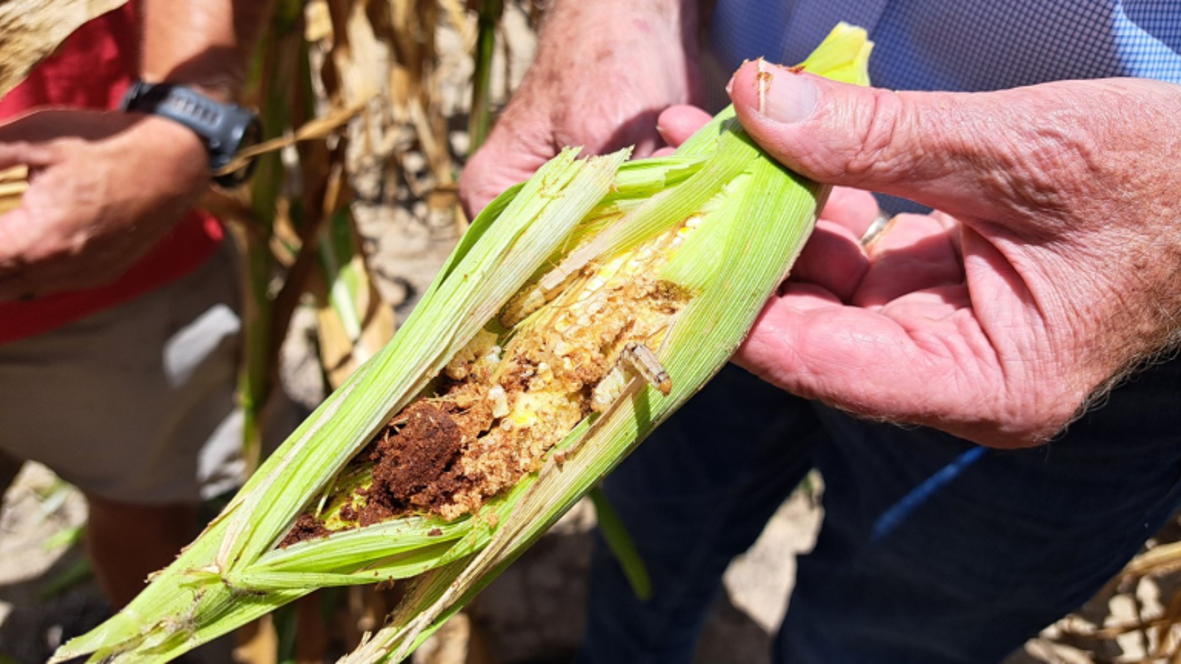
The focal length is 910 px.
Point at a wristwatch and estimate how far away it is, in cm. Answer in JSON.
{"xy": [202, 122], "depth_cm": 40.3}
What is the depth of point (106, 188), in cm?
36.5
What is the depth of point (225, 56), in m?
0.43
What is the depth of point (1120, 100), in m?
0.30
